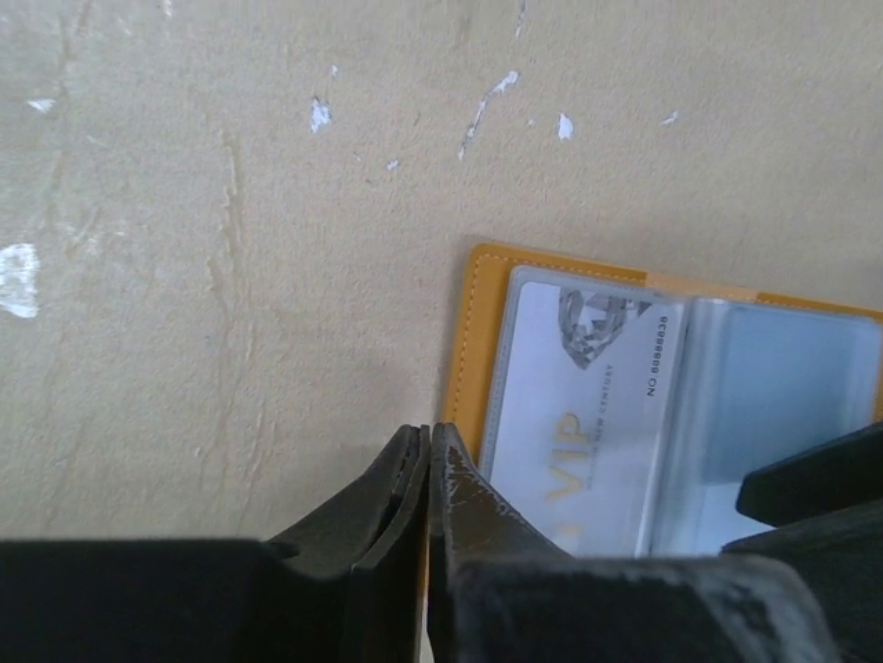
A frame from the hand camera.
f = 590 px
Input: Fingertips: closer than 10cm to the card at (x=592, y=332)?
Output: yes
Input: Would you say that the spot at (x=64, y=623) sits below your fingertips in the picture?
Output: yes
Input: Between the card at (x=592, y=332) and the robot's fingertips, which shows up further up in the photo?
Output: the card at (x=592, y=332)
